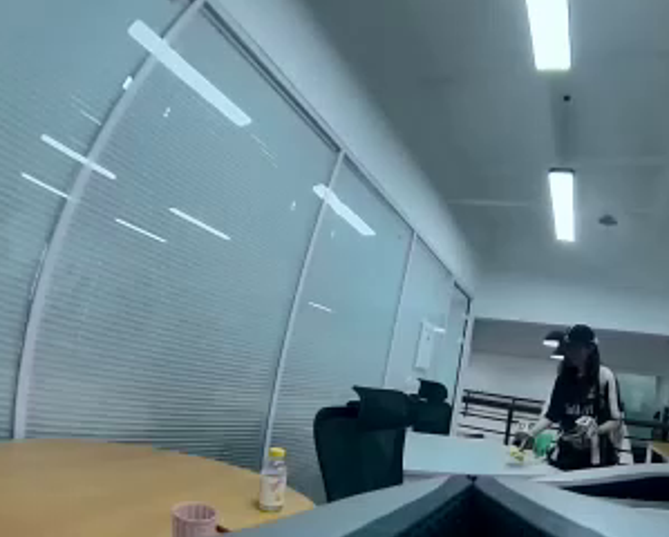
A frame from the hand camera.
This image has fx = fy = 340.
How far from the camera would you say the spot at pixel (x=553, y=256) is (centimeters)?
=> The camera is 389.5cm from the spot at pixel (x=553, y=256).
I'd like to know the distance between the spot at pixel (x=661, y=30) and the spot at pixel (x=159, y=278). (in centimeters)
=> Roughly 325.4cm in a straight line.
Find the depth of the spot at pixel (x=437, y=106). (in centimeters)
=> Its depth is about 286.3cm.
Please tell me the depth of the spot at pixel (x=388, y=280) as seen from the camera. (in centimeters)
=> About 256.1cm.
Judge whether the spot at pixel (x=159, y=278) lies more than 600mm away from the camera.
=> yes
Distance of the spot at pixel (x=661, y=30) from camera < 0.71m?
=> no
